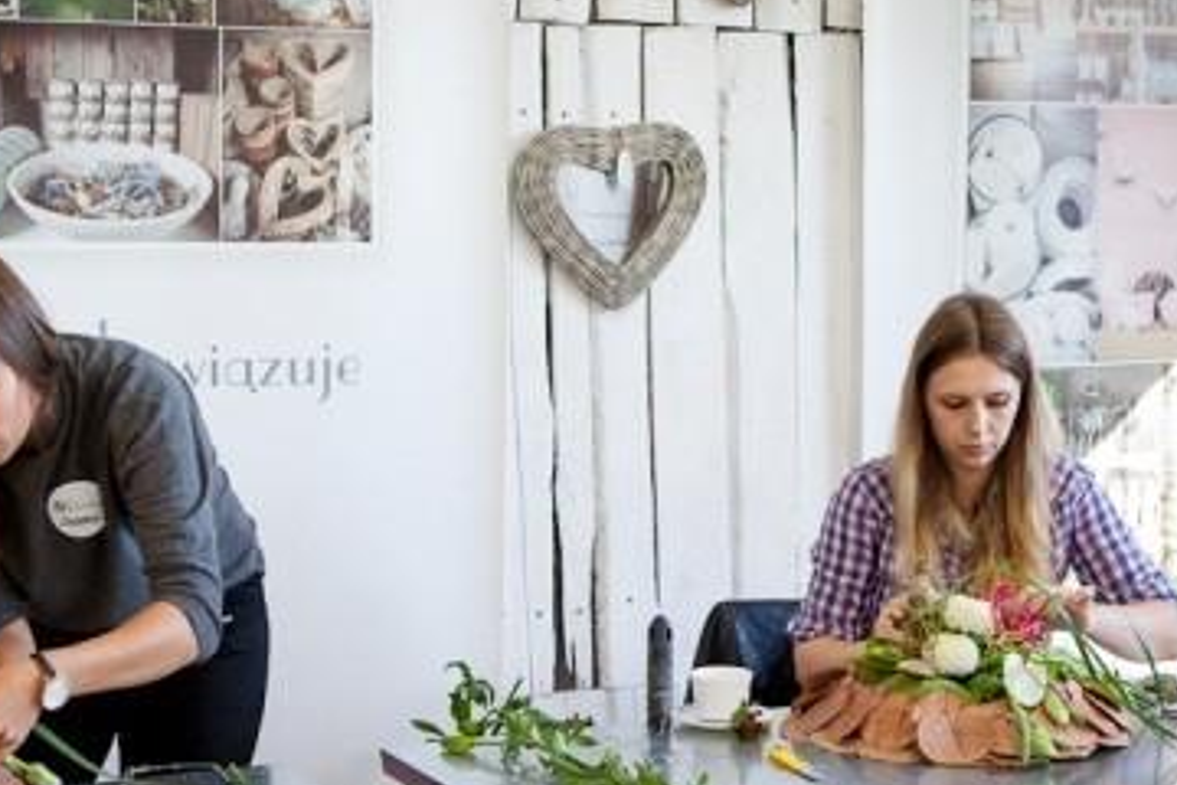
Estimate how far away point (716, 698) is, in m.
3.297
